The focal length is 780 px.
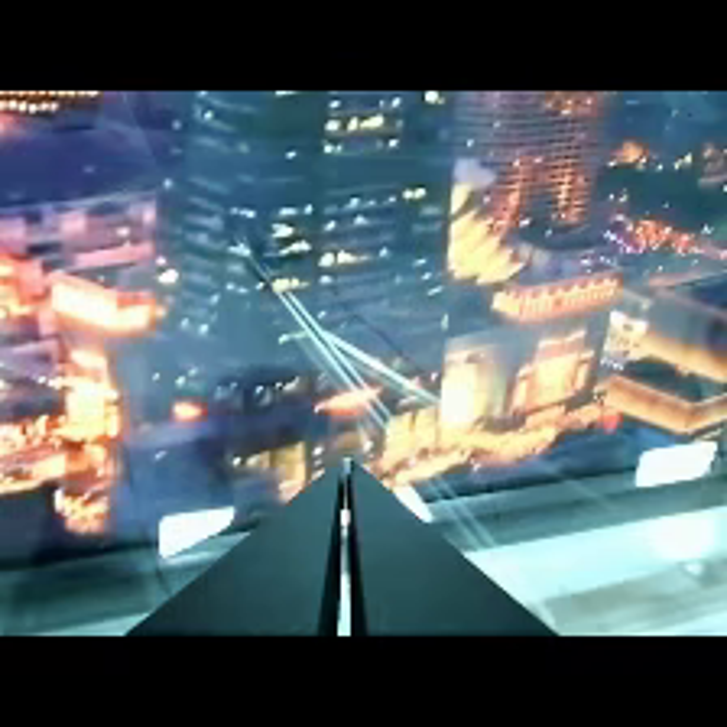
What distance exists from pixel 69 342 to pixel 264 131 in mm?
112

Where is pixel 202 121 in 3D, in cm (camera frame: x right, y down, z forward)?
(-5.0, -9.4, 28.6)

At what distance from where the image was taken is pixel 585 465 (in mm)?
441

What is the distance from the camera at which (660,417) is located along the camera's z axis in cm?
44.4

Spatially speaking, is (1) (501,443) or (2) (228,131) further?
(1) (501,443)

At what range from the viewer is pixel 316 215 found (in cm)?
31.9

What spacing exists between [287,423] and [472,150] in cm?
14.5

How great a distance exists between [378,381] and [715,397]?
217 mm

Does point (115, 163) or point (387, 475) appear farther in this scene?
point (387, 475)

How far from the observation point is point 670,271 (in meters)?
0.395

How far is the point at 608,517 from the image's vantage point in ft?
1.488

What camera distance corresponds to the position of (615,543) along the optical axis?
45.8 centimetres

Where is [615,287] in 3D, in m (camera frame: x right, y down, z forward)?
(0.138, -0.044, 0.389)

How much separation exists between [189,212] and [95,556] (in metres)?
0.165

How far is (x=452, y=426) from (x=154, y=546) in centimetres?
15.7

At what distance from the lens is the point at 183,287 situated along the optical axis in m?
0.313

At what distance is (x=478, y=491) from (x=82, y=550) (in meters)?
0.204

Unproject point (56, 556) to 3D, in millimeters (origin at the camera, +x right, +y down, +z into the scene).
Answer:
(-126, 81, 349)

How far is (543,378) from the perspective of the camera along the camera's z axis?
1.315 feet

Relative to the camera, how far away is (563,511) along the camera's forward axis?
445mm

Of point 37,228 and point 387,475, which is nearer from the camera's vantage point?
point 37,228
